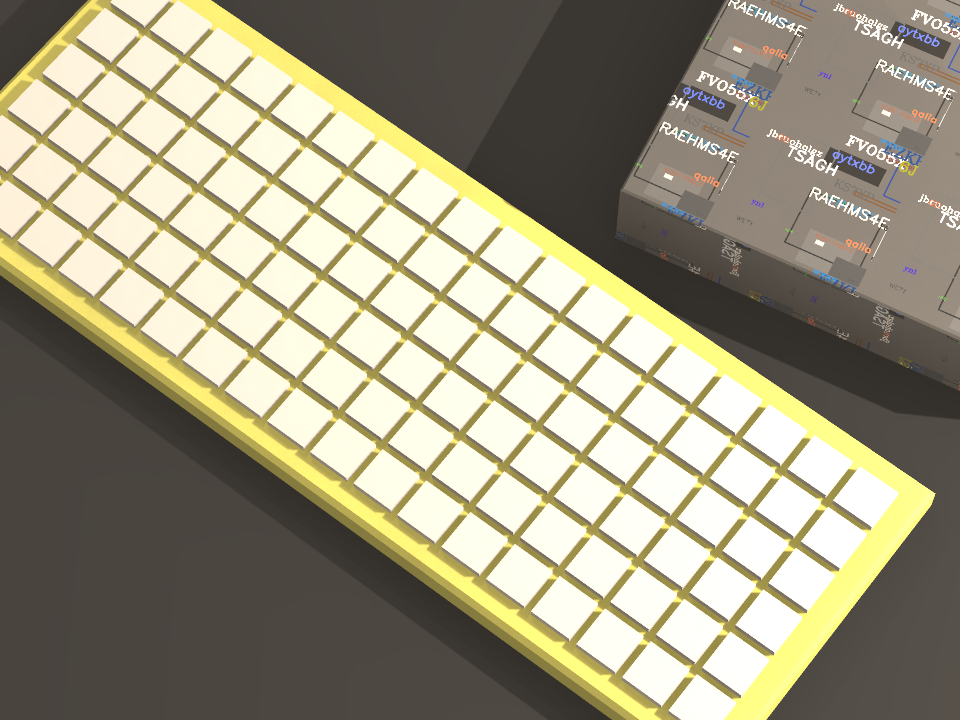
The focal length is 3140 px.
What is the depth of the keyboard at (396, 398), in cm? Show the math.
True size: about 13.2 cm
Edges: (322, 508), (523, 213)
Size in the image = sqrt((523 - 322)^2 + (508 - 213)^2) = 357 px
Depth = focal length * true size / size in the image = 3140 * 13.2 / 357 = 116.1 cm
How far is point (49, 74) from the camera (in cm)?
113.8
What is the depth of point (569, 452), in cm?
107.9
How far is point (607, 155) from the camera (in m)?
1.14
